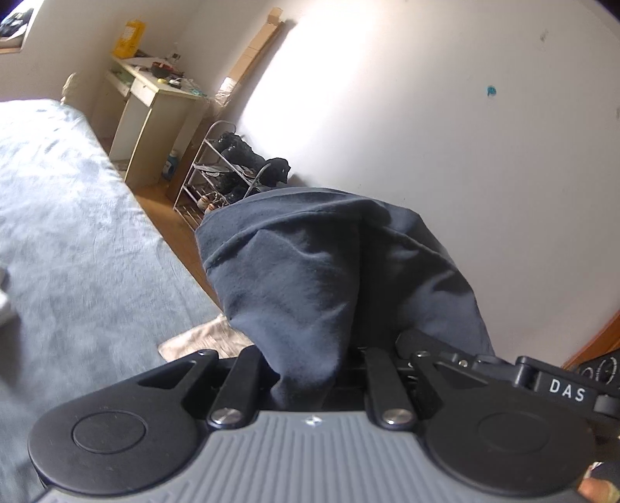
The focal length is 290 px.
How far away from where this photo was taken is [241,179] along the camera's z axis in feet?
4.511

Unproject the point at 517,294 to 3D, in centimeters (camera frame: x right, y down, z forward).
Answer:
(98.9, 14.7, 112.3)

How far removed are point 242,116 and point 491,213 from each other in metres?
1.409

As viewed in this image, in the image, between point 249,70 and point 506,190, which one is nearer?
point 506,190

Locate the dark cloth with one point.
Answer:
(329, 271)

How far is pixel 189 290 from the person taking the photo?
0.653 meters

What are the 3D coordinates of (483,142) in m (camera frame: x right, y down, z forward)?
(0.753, -0.537, 1.025)

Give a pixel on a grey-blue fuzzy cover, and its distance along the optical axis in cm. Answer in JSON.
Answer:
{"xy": [78, 217], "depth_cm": 55.0}

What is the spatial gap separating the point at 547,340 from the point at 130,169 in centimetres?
246.5

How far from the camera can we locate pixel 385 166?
1.244 meters

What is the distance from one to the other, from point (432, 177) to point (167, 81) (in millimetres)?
1466

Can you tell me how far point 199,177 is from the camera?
145.9 centimetres

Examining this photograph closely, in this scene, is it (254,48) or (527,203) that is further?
(254,48)

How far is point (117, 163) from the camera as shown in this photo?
1.380 m

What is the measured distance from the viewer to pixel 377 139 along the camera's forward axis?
122.2 cm

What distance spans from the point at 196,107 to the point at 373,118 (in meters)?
1.060

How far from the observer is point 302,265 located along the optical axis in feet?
0.352

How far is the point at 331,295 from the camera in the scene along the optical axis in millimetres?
104

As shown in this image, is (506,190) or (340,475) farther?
(506,190)
